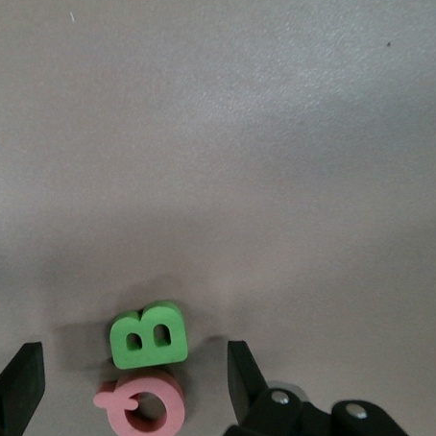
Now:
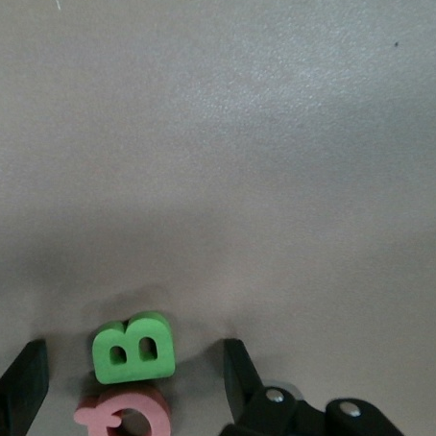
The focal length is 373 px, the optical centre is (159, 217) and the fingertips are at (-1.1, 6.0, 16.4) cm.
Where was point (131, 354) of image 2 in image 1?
[146, 341]
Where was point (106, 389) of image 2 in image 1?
[123, 374]
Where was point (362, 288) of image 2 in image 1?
[363, 275]
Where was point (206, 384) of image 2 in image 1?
[218, 368]
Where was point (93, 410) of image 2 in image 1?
[112, 394]
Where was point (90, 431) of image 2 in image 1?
[109, 414]
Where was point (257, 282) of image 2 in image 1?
[264, 271]
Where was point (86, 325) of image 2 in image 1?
[104, 314]
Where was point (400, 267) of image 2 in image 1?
[399, 254]
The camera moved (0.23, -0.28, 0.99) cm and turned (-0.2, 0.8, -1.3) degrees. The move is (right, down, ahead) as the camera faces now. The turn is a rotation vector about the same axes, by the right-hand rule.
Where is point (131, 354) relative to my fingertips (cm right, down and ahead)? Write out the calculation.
Same point in image 1: (146, 341)
Lens distortion: small
With the camera's turn undone = (146, 341) rotated by (0.2, -0.8, 1.3) degrees = (138, 339)
Disparity in y = 339 - 354 = -15 px
Pixels from centre = 339 - 217 = 122 px
Depth = (focal length × move down - pixels from centre × move ahead) / disparity = (373 × (-0.28) - 122 × 0.99) / (-15) = (-104.44 - 120.78) / (-15) = -225.22 / (-15) = 15.0 cm
Right of the camera = (x - centre x) × depth / focal length = (131 - 159) × 15.0 / 373 = -1.1 cm
Down from the camera = (y - centre y) × depth / focal length = (354 - 217) × 15.0 / 373 = 5.5 cm
Offset = (right, down, depth) - fingertips = (-1.1, 5.5, 15.0) - (-1.1, 6.0, 16.4) = (0.0, -0.5, -1.4) cm
Would the fingertips close on that exact spot? yes
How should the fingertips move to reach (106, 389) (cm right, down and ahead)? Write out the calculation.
Same point in image 1: (123, 374)
Lens distortion: small
With the camera's turn undone = (123, 374) rotated by (0.2, -0.8, 1.3) degrees = (114, 372)
Disparity in y = 372 - 389 = -17 px
Pixels from centre = 372 - 217 = 155 px
Depth = (focal length × move down - pixels from centre × move ahead) / disparity = (373 × (-0.28) - 155 × 0.99) / (-17) = (-104.44 - 153.45) / (-17) = -257.89 / (-17) = 15.2 cm
Right of the camera = (x - centre x) × depth / focal length = (106 - 159) × 15.2 / 373 = -2.2 cm
Down from the camera = (y - centre y) × depth / focal length = (389 - 217) × 15.2 / 373 = 7.0 cm
Offset = (right, down, depth) - fingertips = (-2.2, 7.0, 15.2) - (-1.1, 6.0, 16.4) = (-1.1, 1.0, -1.2) cm
Would the fingertips close on that exact spot? yes
